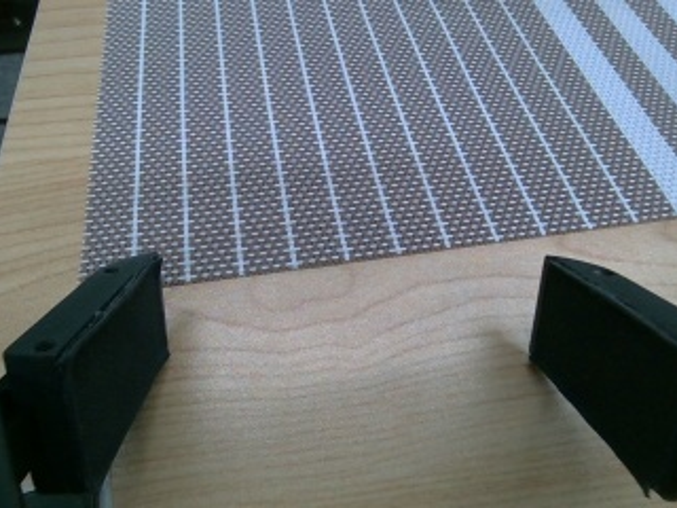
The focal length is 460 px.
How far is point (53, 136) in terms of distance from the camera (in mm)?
130

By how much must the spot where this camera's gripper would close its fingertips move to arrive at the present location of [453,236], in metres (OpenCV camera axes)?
(0.028, -0.012, 0.008)

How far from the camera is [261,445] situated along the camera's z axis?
9.4 cm

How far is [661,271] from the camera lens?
0.121 meters

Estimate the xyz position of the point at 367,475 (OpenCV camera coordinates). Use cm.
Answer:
(0.6, 4.5, 9.3)

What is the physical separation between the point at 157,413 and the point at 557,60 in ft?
0.532

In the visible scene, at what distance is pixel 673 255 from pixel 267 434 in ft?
0.367

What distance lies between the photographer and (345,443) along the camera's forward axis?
0.312ft

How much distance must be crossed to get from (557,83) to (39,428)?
0.542 feet

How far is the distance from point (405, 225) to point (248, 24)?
0.095 metres

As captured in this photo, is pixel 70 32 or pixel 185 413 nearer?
pixel 185 413

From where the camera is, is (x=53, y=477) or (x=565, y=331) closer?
(x=53, y=477)

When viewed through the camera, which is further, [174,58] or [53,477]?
[174,58]

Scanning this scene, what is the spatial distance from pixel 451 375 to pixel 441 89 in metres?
0.091

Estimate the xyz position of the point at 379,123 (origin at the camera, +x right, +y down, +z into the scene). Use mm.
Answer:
(12, -39, 140)

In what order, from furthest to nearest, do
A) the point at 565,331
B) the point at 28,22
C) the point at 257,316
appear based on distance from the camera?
the point at 28,22 > the point at 257,316 > the point at 565,331

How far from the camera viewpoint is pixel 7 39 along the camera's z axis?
1024 mm

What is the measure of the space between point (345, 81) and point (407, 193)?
0.047 m

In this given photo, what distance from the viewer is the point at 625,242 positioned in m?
0.125

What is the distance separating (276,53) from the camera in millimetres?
152

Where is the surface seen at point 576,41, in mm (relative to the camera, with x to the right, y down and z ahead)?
(82, -74, 164)

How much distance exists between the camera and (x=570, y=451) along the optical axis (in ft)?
0.320

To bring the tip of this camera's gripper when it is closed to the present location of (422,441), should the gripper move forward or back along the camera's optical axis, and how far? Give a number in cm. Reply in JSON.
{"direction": "back", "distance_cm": 1.7}

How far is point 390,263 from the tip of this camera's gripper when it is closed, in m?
0.012

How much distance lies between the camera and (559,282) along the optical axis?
0.086 meters

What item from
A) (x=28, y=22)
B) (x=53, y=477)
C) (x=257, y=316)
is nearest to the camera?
(x=53, y=477)

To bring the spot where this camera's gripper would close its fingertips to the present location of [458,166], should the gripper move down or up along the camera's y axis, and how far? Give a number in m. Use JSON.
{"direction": "up", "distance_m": 0.033}
